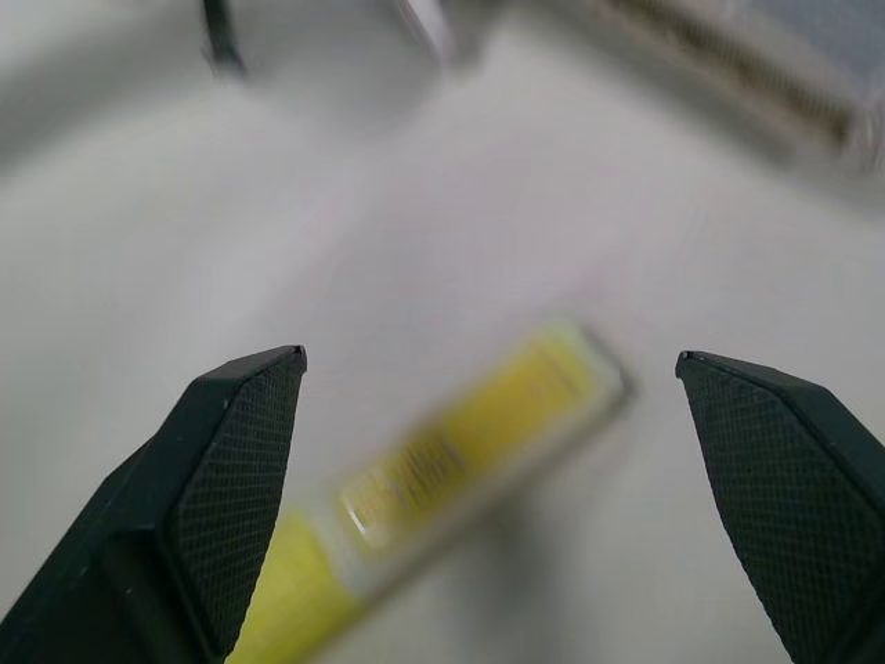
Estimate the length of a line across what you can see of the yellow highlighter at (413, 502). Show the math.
Actual size ≈ 2.4 cm
Edge pixels: (378, 459), (443, 539)
Apparent size = √((443 − 378)² + (539 − 459)²) = 103 px
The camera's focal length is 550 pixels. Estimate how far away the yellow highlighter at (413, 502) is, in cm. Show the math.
Distance from the camera = focal length × actual size ÷ apparent size = 550 × 2.4 ÷ 103 = 12.8 cm
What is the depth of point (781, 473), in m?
0.071
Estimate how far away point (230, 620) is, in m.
0.069
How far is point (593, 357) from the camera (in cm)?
13.6
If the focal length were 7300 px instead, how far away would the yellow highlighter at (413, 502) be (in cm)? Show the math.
Distance from the camera = focal length × actual size ÷ apparent size = 7300 × 2.4 ÷ 103 = 170.1 cm
